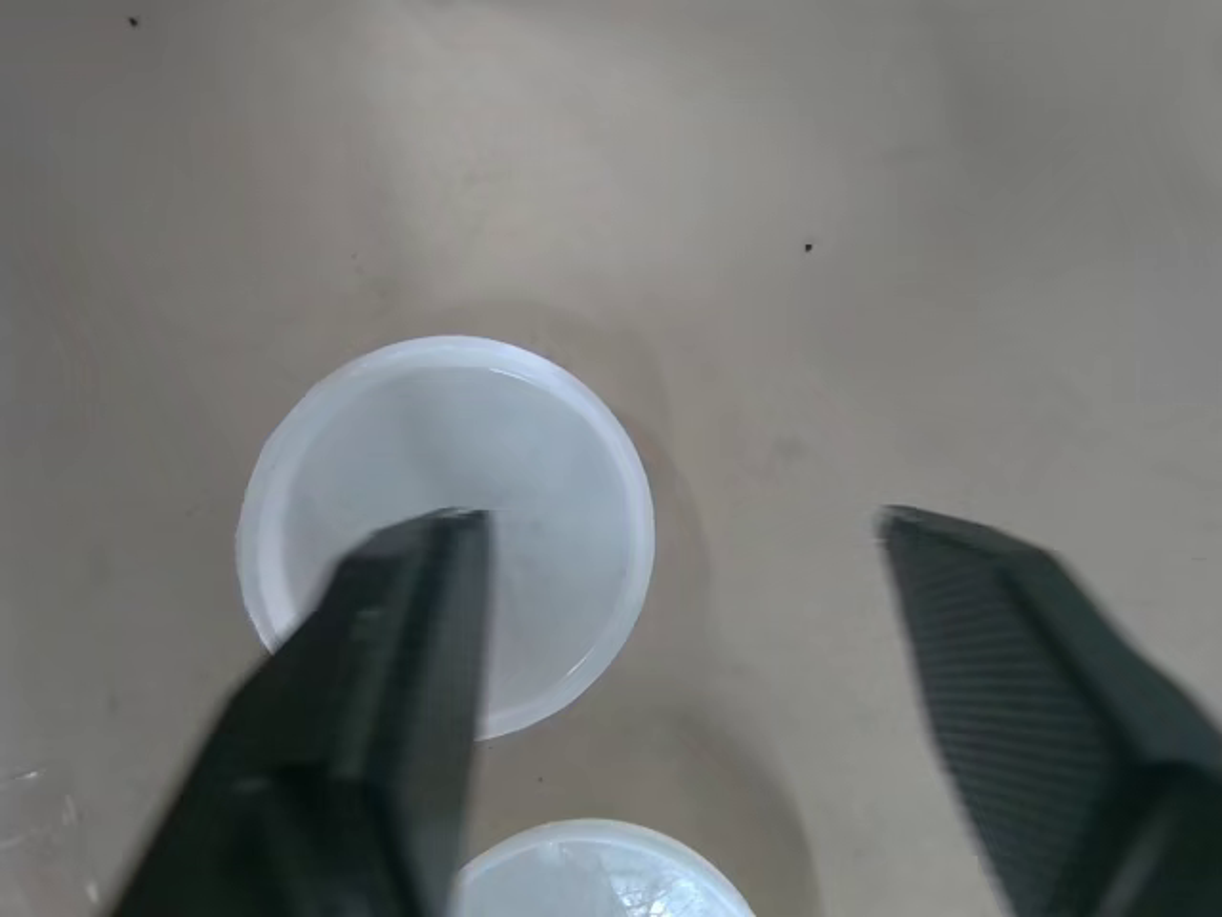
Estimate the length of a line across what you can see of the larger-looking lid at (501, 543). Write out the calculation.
Actual size ≈ 6.6 cm
Edges: (266, 443), (642, 603)
Size in pixels = √((642 − 266)² + (603 − 443)²) = 409 px
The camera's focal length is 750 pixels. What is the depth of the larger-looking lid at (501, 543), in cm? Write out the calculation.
Depth = focal length × actual size ÷ size in pixels = 750 × 6.6 ÷ 409 = 12.1 cm
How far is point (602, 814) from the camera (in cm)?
11.6
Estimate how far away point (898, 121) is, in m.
0.13
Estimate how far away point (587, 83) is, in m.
0.14
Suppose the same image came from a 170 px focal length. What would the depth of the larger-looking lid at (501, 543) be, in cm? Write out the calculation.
Depth = focal length × actual size ÷ size in pixels = 170 × 6.6 ÷ 409 = 2.7 cm
